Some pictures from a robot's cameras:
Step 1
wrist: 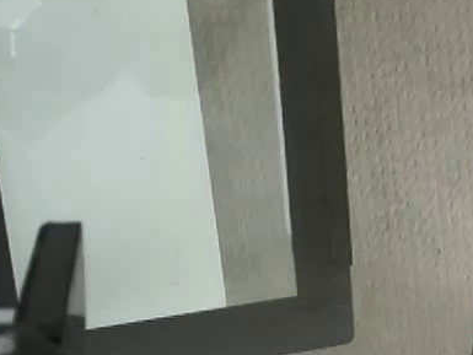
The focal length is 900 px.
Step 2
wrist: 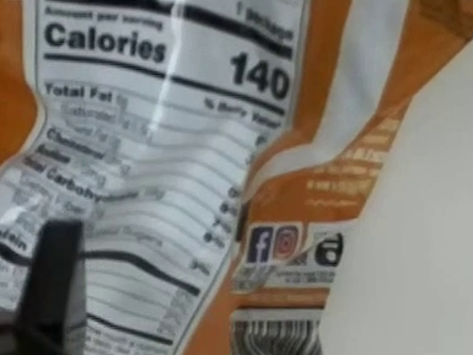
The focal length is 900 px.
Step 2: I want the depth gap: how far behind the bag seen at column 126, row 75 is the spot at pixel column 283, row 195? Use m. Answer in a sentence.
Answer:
That's about 0.04 m.
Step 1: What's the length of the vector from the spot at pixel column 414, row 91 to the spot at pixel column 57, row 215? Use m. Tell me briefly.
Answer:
1.08 m
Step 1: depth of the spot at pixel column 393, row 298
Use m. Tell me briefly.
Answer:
Close to 1.46 m.
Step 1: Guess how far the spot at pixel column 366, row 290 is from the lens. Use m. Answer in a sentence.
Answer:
Its depth is about 1.43 m.
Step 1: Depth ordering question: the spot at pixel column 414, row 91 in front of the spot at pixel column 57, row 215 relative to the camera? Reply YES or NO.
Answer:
NO
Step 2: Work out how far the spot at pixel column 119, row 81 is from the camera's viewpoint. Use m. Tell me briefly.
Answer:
Somewhere near 0.16 m.
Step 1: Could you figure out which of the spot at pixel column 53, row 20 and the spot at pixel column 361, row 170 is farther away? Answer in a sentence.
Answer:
The spot at pixel column 361, row 170 sits farther back.
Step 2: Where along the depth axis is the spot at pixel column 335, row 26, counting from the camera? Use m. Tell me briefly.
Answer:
Maybe 0.17 m.
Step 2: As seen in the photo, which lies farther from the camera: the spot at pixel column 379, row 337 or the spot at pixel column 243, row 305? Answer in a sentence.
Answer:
The spot at pixel column 379, row 337 is the more distant one.
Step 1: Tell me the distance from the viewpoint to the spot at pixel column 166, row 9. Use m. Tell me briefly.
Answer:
Maybe 0.36 m.
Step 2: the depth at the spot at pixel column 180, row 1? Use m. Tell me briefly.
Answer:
0.15 m from the camera.
